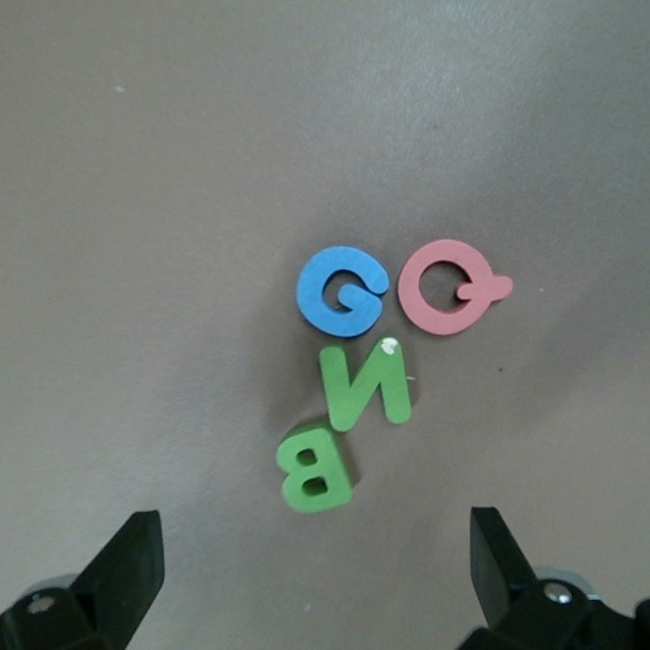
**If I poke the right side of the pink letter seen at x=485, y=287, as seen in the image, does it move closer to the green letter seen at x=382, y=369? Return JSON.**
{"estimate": "yes"}

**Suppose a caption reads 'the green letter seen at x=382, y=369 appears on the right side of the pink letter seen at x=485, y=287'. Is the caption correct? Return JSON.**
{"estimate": "no"}

